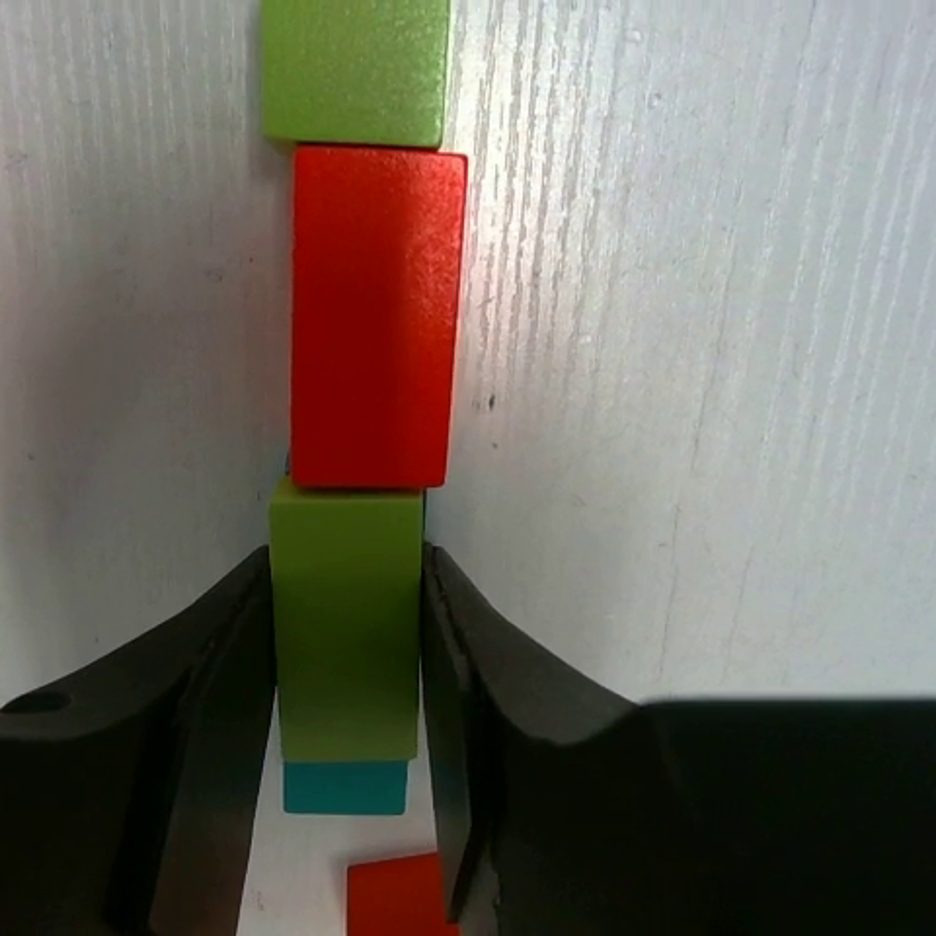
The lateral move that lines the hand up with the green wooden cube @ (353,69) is 0.1 in right.
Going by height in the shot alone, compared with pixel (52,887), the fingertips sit higher.
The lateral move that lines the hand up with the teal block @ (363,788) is 0.1 in right.
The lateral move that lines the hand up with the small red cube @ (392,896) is 0.3 in right.
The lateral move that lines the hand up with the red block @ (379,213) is 0.2 in right.
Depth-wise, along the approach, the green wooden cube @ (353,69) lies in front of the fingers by 0.9 in.
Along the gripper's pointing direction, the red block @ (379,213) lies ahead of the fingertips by 0.6 in.
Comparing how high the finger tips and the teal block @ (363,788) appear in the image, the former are higher.
